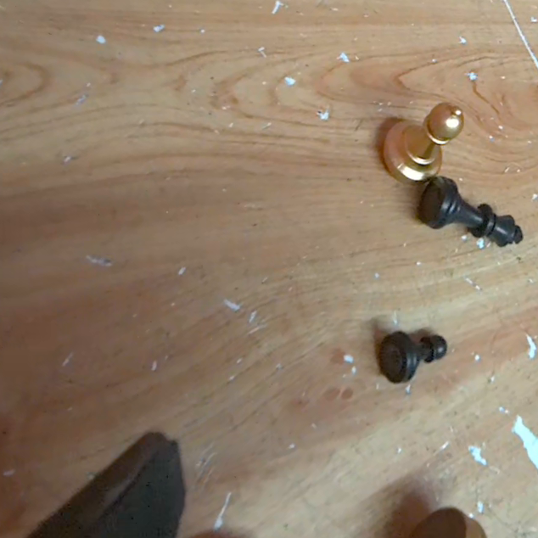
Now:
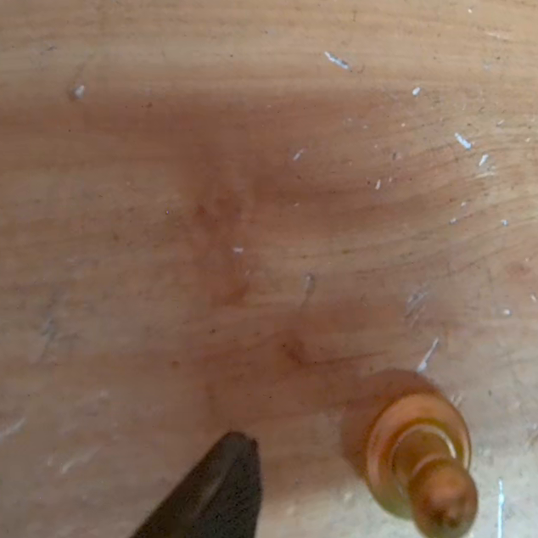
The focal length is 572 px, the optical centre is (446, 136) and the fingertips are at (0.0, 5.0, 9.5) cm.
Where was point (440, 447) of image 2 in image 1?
out of view
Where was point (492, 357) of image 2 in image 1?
[283, 492]
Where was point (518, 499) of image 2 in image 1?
out of view
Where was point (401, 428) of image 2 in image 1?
out of view
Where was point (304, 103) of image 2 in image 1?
[67, 308]
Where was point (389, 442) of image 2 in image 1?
out of view
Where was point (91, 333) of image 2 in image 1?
out of view
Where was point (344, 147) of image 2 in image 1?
[115, 339]
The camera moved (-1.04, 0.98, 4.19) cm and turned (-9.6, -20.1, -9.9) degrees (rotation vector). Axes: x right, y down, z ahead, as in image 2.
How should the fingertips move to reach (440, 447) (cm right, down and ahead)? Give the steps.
Match in image 1: out of view, so can't triangulate
Estimated depth ≈ 12.5 cm
Right of the camera ≈ -0.1 cm
Down from the camera ≈ 6.4 cm
From the fingertips = (right, down, depth) - fingertips = (-0.1, 6.4, 12.5) - (0.0, 5.0, 9.5) = (-0.1, 1.4, 3.0) cm
Between the fingers? no
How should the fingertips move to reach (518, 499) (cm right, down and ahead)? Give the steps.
Match in image 1: out of view, so can't triangulate
Estimated depth ≈ 14.3 cm
Right of the camera ≈ 1.8 cm
Down from the camera ≈ 8.5 cm
From the fingertips = (right, down, depth) - fingertips = (1.8, 8.5, 14.3) - (0.0, 5.0, 9.5) = (1.8, 3.5, 4.8) cm
Between the fingers? no
